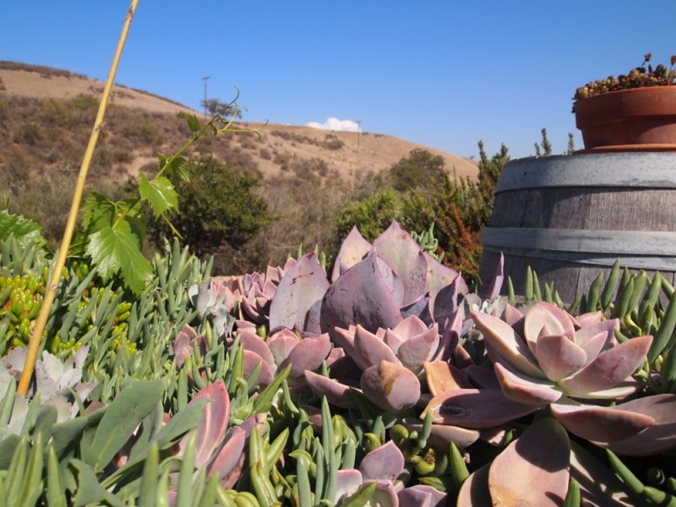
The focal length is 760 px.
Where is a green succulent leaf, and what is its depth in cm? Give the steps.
Location: (122, 420)
Edge pixels: (89, 463), (154, 380)
Span in pixels = √((154 - 89)² + (463 - 380)²) = 105 px
True span ≈ 7.4 cm
Distance from the camera = focal length × true span / span in pixels = 760 × 7.4 / 105 = 53.6 cm
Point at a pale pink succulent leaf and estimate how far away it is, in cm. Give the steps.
Location: (475, 408)
Edge pixels: (425, 408), (536, 409)
Span in pixels = √((536 - 425)² + (409 - 408)²) = 111 px
True span ≈ 9.4 cm
Distance from the camera = focal length × true span / span in pixels = 760 × 9.4 / 111 = 64.4 cm
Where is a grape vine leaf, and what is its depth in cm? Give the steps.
Location: (119, 255)
Edge pixels: (98, 230), (144, 285)
Span in pixels = √((144 - 98)² + (285 - 230)²) = 72 px
True span ≈ 8.5 cm
Distance from the camera = focal length × true span / span in pixels = 760 × 8.5 / 72 = 89.7 cm
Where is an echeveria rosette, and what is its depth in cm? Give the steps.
Location: (385, 362)
Edge pixels: (316, 391), (448, 335)
Span in pixels = √((448 - 316)² + (391 - 335)²) = 143 px
True span ≈ 12.4 cm
Distance from the camera = focal length × true span / span in pixels = 760 × 12.4 / 143 = 65.9 cm
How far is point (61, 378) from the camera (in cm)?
63.5
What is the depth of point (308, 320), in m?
0.822
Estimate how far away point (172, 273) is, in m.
0.961
